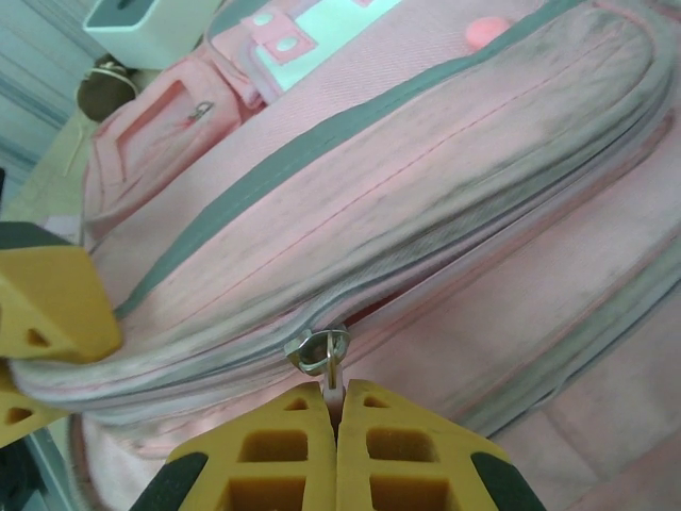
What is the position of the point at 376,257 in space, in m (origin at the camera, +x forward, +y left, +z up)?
(0.151, -0.012, -0.001)

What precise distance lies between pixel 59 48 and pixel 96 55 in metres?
0.044

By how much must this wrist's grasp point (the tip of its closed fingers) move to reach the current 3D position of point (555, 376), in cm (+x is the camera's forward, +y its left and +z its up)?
(6.7, -8.2, -1.2)

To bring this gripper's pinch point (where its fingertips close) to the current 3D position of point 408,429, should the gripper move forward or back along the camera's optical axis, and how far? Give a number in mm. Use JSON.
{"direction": "back", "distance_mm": 22}

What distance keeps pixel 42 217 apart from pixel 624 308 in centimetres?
61.1

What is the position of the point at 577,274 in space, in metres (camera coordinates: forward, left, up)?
(0.166, -0.094, -0.008)

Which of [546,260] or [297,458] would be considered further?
[546,260]

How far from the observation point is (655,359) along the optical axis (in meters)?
0.158

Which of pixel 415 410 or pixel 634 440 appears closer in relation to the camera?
pixel 415 410

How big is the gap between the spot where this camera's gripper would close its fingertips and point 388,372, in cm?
8.2

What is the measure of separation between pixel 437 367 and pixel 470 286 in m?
0.036

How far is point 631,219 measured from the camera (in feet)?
0.553

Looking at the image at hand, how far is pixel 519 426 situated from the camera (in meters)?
0.162

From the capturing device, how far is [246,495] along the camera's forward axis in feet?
0.199

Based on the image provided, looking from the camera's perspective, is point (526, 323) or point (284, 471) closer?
point (284, 471)

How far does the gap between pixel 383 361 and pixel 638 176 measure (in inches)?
5.28

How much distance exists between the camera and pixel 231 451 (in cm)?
6.4

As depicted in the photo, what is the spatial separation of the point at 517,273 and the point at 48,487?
39.7 centimetres

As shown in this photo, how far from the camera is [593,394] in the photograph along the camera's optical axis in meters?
0.160

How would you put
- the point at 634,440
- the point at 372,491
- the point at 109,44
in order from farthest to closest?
1. the point at 109,44
2. the point at 634,440
3. the point at 372,491

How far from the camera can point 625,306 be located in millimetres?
160

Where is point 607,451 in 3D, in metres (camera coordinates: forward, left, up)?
(0.158, -0.102, -0.076)

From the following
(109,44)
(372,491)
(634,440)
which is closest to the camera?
(372,491)

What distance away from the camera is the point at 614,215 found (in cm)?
17.1

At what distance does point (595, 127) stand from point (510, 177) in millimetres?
39

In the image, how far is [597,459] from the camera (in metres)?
0.159

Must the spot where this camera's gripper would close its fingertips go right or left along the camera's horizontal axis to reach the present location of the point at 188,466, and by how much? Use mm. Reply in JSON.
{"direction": "left", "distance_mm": 23}
